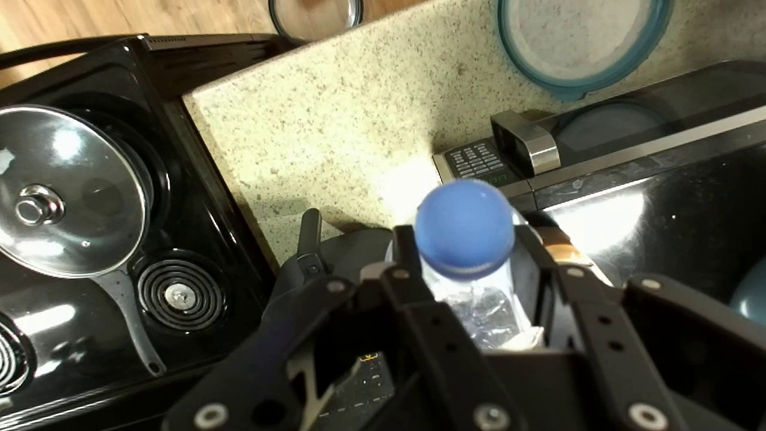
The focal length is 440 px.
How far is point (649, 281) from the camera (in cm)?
12.4
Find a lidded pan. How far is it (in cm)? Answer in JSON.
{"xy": [66, 191], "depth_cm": 63.2}
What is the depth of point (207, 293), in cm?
77.1
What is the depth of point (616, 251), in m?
0.52
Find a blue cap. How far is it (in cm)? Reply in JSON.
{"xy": [465, 224], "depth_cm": 15.0}
